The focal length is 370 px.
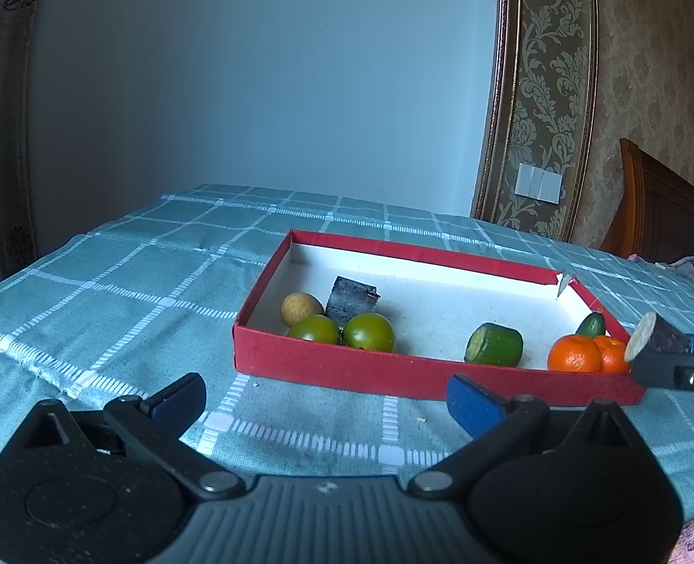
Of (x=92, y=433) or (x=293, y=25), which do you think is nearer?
(x=92, y=433)

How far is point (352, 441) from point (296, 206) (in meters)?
0.497

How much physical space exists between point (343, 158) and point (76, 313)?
75.6 cm

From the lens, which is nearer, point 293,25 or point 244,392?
point 244,392

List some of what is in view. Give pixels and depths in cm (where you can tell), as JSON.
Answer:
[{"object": "red tray", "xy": [338, 364], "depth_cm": 20.1}, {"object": "small cucumber", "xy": [592, 326], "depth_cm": 27.4}, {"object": "teal checked cloth", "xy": [117, 296], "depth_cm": 26.6}, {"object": "yellowish ball", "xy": [301, 308]}, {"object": "cucumber chunk", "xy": [495, 345], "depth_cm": 23.2}]

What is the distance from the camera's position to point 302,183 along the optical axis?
88.6cm

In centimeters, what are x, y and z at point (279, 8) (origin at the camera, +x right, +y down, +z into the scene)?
(-15.4, -66.7, 69.6)

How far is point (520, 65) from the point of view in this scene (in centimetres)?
77.3

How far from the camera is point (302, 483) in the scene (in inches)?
2.32

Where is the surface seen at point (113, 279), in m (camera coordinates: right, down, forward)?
(-0.215, -0.003, 0.290)

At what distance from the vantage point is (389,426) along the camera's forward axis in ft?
0.628

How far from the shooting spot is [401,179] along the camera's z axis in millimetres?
924

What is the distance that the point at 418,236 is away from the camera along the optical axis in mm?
546

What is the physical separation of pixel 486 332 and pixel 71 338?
0.958 feet

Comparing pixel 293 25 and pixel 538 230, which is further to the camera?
pixel 538 230

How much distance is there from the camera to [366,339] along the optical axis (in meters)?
0.217

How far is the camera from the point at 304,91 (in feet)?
2.611

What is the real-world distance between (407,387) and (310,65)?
2.689 feet
